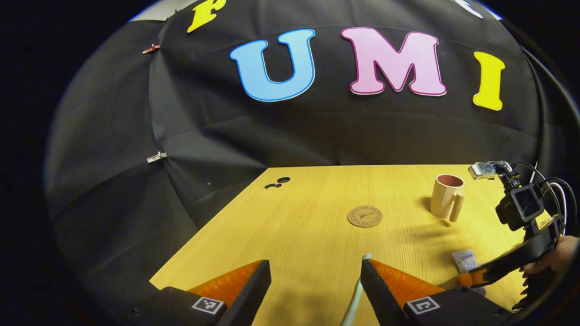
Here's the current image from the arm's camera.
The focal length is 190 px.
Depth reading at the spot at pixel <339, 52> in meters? 0.506
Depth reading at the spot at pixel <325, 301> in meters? 0.206
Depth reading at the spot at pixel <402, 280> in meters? 0.079
